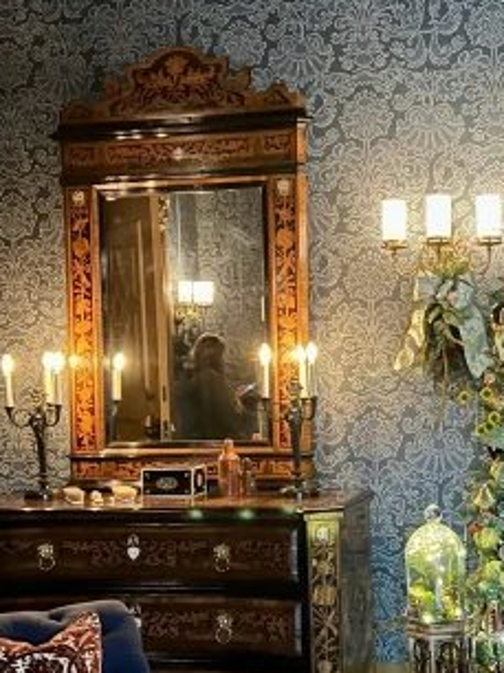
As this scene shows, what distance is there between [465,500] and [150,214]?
220 centimetres

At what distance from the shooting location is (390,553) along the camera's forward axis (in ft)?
20.8

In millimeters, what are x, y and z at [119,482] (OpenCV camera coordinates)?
(-625, 698, 6517)

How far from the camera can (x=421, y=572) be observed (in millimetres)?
5079

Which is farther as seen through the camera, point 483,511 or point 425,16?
point 425,16

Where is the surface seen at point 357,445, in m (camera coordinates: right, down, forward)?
(0.50, 0.51, 6.37)

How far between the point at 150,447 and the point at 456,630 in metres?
2.10

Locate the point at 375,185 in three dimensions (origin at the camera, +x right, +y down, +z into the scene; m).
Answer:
(0.58, -0.70, 6.35)

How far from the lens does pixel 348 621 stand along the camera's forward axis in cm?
573

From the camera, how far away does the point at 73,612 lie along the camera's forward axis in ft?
15.4

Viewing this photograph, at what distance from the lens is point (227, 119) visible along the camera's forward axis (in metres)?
6.46

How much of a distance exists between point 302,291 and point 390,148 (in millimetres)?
782

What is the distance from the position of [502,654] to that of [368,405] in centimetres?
179

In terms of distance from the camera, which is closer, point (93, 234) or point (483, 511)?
point (483, 511)

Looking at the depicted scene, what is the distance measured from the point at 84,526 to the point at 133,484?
0.63 metres

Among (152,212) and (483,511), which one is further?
(152,212)

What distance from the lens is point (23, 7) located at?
6.93 meters

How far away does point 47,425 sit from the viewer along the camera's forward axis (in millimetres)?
6421

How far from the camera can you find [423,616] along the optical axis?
16.5 feet

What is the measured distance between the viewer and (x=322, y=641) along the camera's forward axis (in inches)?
216

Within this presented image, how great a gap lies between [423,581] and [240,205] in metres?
2.21
